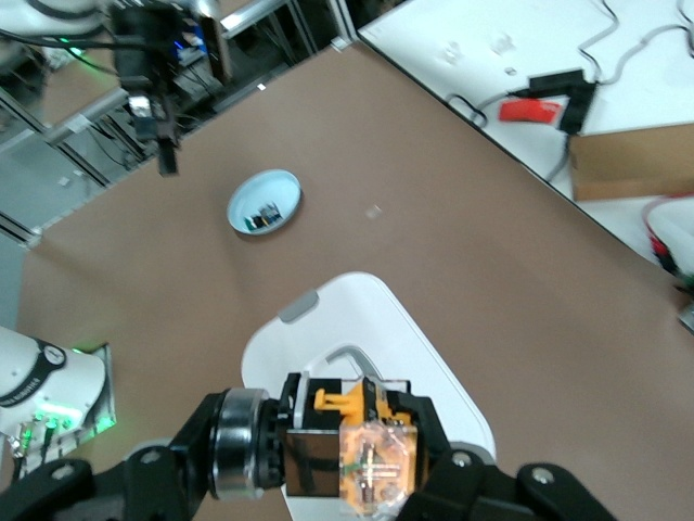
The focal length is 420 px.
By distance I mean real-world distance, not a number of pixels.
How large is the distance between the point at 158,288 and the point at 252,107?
0.617 metres

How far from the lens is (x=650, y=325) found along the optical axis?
58.8 centimetres

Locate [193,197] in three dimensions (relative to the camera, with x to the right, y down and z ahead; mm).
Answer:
(-416, -174, 1116)

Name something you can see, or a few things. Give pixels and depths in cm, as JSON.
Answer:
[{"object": "switch", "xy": [368, 457], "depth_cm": 12.3}, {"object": "box", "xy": [374, 319], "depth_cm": 55.7}]

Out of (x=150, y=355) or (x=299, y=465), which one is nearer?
(x=299, y=465)

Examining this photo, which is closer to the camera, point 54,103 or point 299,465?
point 299,465

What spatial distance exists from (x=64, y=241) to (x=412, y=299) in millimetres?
1058

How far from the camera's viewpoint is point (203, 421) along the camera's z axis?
0.431ft

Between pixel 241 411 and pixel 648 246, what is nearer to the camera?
pixel 241 411

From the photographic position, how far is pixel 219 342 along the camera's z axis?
82.3cm

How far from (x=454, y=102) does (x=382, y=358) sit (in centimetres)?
70.1

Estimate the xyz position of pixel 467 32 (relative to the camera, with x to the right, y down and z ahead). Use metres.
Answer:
(0.316, -0.615, 1.112)

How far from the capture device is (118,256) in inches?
42.59

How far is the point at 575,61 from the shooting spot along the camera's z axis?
3.024ft

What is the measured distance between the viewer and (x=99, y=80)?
1.843 metres

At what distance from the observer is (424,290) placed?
0.736m

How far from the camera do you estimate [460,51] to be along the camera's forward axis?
107.5 cm

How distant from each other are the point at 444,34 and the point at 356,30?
291 mm
